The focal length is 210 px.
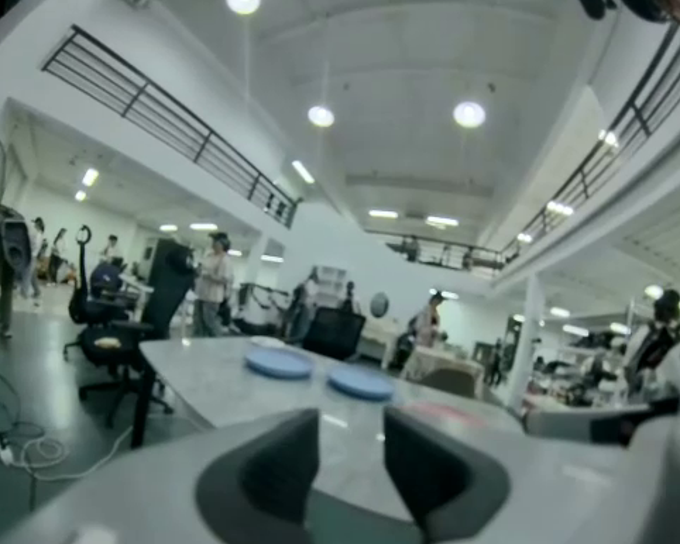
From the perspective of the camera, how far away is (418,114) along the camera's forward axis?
4.344 m

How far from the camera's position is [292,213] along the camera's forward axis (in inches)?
222.43

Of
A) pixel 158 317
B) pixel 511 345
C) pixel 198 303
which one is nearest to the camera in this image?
pixel 158 317

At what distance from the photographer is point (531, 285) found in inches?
110.14

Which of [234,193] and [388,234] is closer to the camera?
[234,193]

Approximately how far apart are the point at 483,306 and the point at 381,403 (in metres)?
6.412

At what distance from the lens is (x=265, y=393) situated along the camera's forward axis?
1.419 feet

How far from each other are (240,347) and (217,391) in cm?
40.6

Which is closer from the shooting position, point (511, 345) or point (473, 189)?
point (511, 345)

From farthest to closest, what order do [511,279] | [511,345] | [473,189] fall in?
[473,189], [511,345], [511,279]

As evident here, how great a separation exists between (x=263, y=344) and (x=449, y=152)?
6.521m

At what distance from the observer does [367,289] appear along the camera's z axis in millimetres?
4503

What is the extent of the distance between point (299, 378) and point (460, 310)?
20.160 ft

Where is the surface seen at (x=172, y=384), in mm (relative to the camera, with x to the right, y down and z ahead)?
(-360, 223, 346)

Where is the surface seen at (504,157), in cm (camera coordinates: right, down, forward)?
(418.7, -317.4, 444.2)

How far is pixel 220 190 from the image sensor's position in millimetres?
3720

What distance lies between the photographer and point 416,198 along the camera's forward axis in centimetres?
745.3

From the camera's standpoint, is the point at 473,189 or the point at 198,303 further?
the point at 473,189

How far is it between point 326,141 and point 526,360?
7245 millimetres

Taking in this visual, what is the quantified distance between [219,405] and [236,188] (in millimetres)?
4824

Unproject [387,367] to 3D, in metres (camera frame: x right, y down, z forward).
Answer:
(0.908, 1.823, 3.742)

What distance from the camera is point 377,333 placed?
4.066 metres

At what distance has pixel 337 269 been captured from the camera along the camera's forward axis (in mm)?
4765
